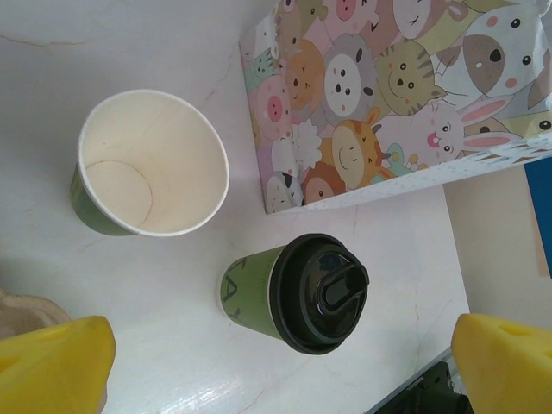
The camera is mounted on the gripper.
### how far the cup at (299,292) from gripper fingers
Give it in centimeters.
13.8

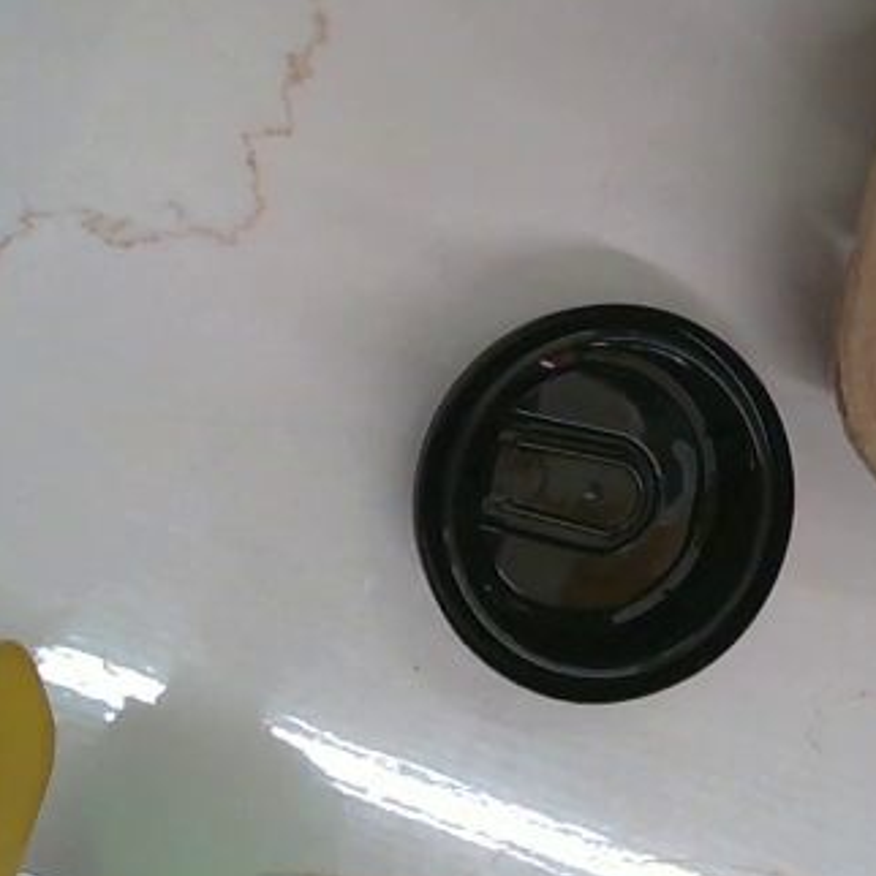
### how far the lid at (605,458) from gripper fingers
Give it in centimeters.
15.9

